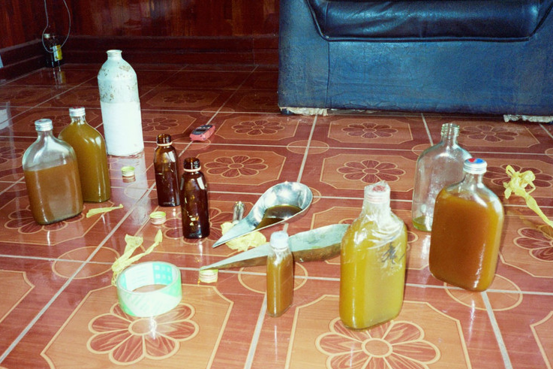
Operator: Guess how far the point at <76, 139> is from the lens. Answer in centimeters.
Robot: From the viewpoint of this photo, the point at <76, 139> is 142 cm away.
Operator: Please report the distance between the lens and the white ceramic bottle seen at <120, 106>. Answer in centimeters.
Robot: The estimated depth of the white ceramic bottle seen at <120, 106> from the camera is 171 cm.
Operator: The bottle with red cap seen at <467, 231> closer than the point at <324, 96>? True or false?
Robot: True
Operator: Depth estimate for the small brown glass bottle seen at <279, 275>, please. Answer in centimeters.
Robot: The camera sees the small brown glass bottle seen at <279, 275> at a depth of 109 cm.
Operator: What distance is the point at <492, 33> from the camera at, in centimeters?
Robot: In this image, the depth of the point at <492, 33> is roughly 189 cm.
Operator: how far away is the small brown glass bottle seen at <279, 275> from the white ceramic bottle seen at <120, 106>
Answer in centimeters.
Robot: Straight-line distance, the white ceramic bottle seen at <120, 106> to the small brown glass bottle seen at <279, 275>: 76 cm.
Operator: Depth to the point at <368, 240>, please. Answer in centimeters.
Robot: The point at <368, 240> lies at roughly 103 cm from the camera.
